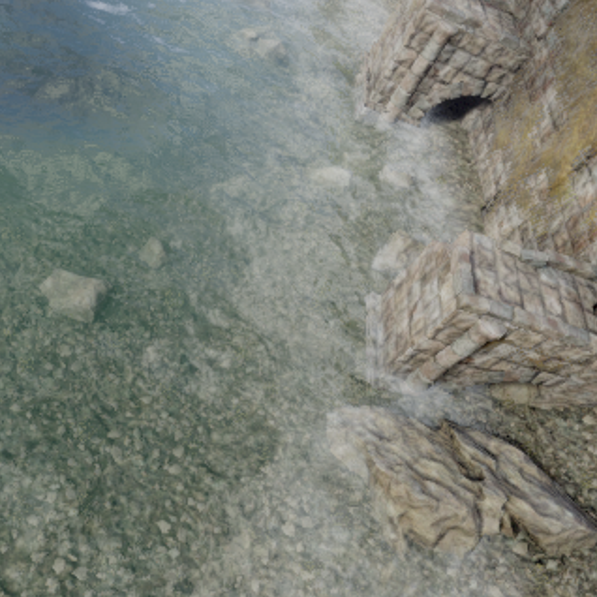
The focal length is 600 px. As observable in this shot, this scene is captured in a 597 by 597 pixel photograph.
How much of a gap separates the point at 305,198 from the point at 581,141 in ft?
21.2

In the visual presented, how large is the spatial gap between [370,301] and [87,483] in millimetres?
7458

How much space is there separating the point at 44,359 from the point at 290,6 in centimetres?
1605

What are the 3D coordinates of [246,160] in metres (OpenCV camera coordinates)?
(-1.48, -3.65, 16.84)

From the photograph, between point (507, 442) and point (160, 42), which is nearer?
point (507, 442)

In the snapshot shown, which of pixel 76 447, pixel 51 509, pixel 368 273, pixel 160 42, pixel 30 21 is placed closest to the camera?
pixel 51 509

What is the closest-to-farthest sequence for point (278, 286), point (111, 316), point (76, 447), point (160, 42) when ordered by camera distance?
point (76, 447)
point (111, 316)
point (278, 286)
point (160, 42)

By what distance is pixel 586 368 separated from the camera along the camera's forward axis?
40.3ft

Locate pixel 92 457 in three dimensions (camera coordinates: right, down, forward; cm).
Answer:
(-365, 282, 1012)

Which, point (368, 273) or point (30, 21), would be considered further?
point (30, 21)

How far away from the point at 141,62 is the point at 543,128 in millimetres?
11158

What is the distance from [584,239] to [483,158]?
5.35 m

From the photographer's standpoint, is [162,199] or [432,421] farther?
[162,199]

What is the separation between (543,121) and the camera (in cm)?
1607

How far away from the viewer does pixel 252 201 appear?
15860 mm

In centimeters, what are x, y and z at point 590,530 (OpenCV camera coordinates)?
(526, 425, 1089)

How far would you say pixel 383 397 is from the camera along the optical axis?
42.0 feet

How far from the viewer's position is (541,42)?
681 inches

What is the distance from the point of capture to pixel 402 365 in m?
12.5

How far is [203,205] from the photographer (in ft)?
50.2

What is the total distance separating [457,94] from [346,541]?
43.3ft

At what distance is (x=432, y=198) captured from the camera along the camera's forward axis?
685 inches

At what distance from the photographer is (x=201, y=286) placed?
534 inches
